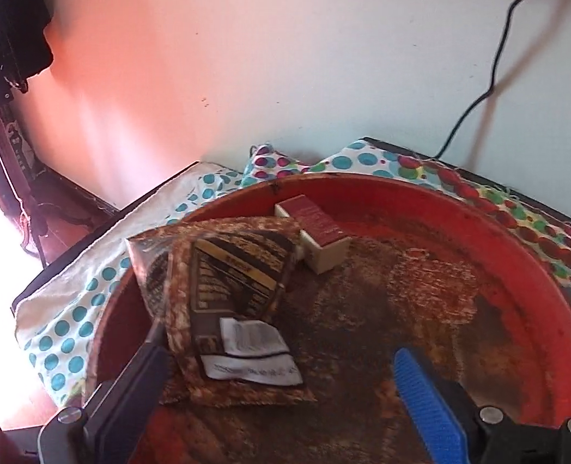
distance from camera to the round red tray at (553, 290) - 18.7 cm.
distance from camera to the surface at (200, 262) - 15.5 cm.
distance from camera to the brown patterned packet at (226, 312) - 14.5 cm.
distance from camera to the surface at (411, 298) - 23.1 cm.
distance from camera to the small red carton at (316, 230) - 24.6 cm.
